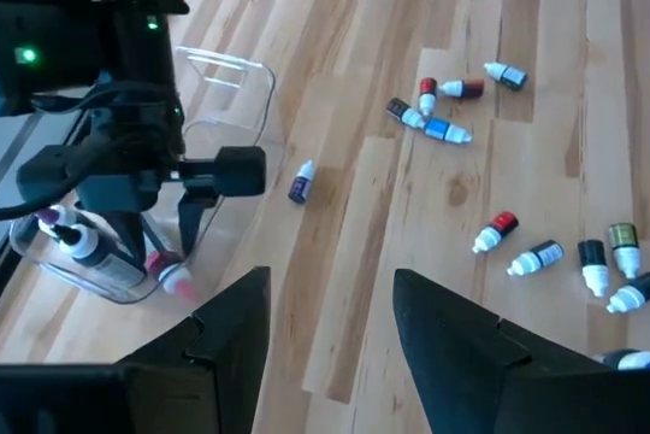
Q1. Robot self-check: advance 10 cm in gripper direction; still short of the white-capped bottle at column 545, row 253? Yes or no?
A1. yes

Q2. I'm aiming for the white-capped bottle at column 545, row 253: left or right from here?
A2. right

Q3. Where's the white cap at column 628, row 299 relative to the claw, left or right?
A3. right

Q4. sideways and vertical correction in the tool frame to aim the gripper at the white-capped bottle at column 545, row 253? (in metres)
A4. 0.204 m to the right, 0.090 m down

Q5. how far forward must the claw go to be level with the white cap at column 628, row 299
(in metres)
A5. 0.183 m

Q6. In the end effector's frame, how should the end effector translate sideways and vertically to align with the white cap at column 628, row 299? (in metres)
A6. 0.259 m to the right, 0.116 m down

